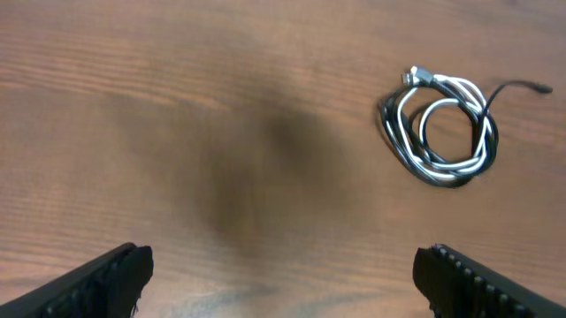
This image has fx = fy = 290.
The actual distance between the spot at (256, 147) and the spot at (399, 247) is close to 182 millimetres.
Measured from the camera, the farther of the spot at (399, 247) and the spot at (87, 24) is the spot at (87, 24).
In camera coordinates, the spot at (225, 131) has a depth of 315 millimetres.
The depth gap between the spot at (188, 192) and the farther spot at (126, 40) is 54 millimetres.
